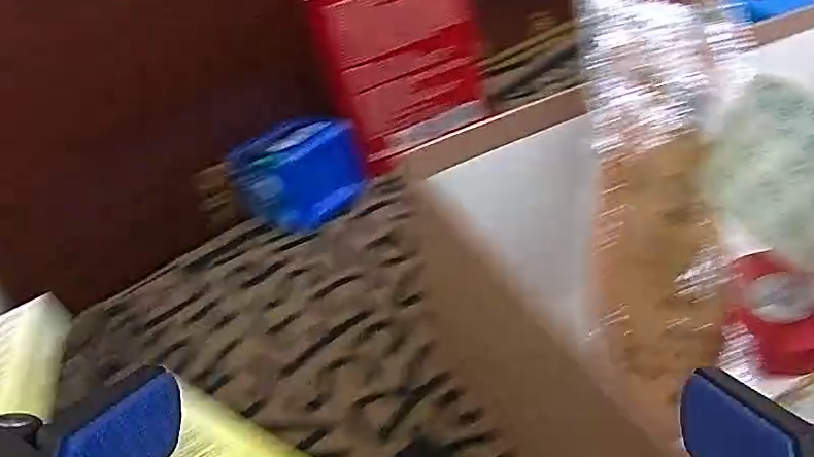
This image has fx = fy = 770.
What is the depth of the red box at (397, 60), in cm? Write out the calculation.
Physical size: about 10.9 cm
Edge pixels: (329, 82), (477, 35)
Size in the image = sqrt((477 - 329)^2 + (82 - 35)^2) = 155 px
Depth = focal length * physical size / size in the image = 770 * 10.9 / 155 = 54.1 cm
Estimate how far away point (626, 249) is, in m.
0.313
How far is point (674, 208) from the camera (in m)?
0.328
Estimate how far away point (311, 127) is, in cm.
48.7
